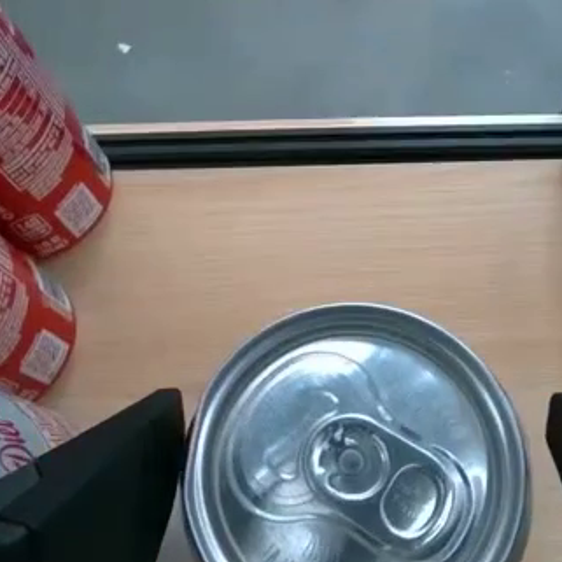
Q: Left/right offset of the silver-topped can @ [352, 464] with respect to the end effector? Answer in centimeters. Return JSON. Use signs: + is right.
A: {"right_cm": -0.6}
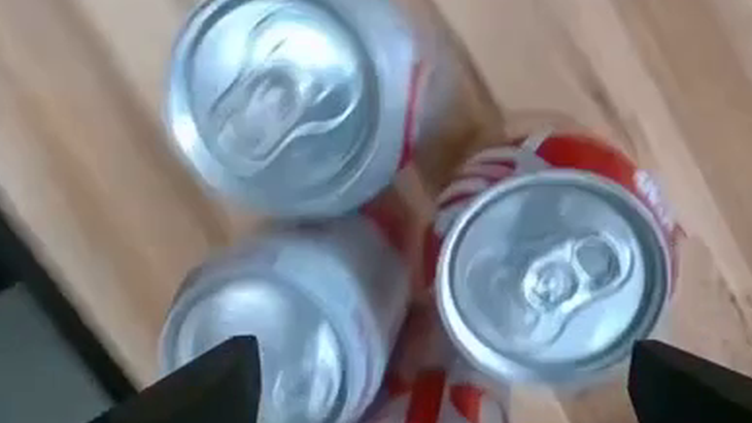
Q: Left/right offset of the red-and-white can @ [556, 274] with respect to the end effector? Answer in centimeters. Return JSON. Use signs: + is right.
A: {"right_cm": 2.8}
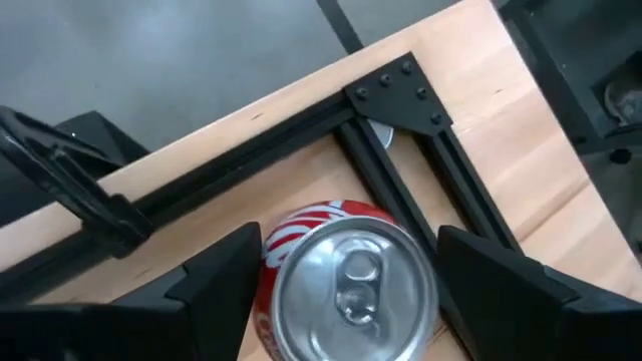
Q: Left/right offset of the corner bracket @ [391, 100] with respect to the end effector? Answer in centimeters. Return JSON. Count right as positive.
A: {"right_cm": 3.5}
